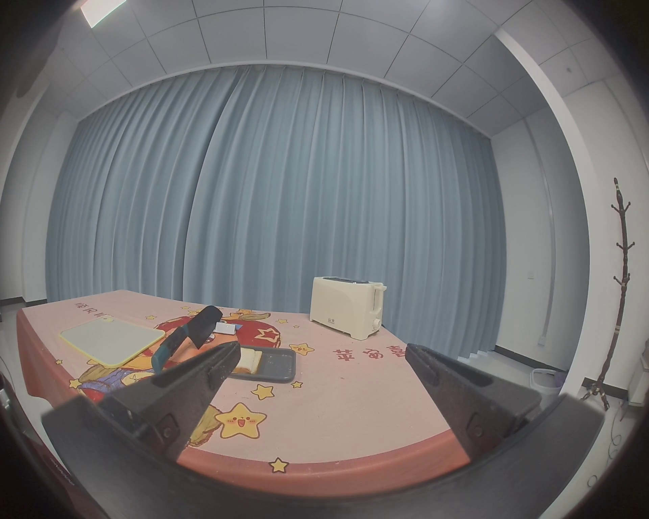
depth to the spot at pixel x=366, y=124:
1.24 meters.
the spot at pixel x=320, y=122 depth estimate:
1.18 meters.
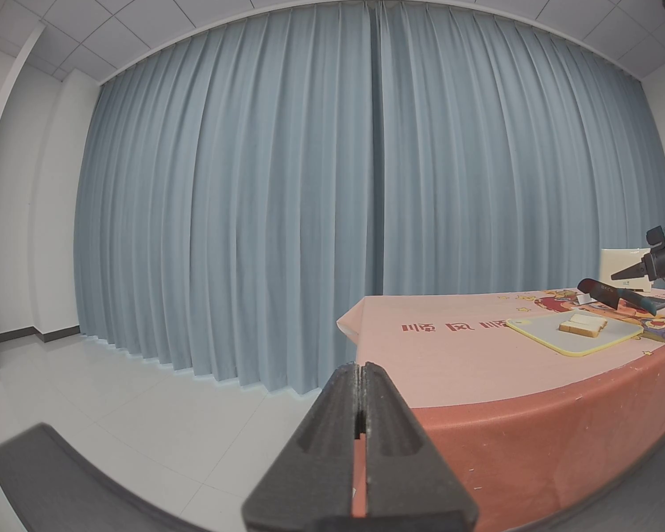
depth to the spot at pixel x=243, y=197:
1.33 meters.
the spot at pixel x=377, y=60 depth estimate:
1.15 meters.
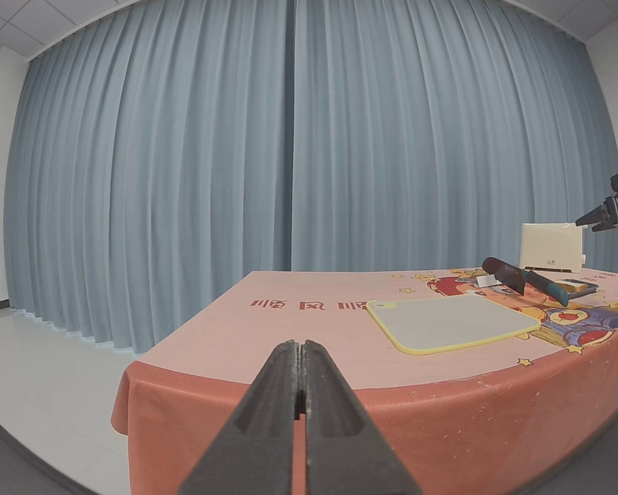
depth to the spot at pixel x=202, y=226:
1.26 meters.
the spot at pixel x=230, y=316 depth estimate:
0.39 meters.
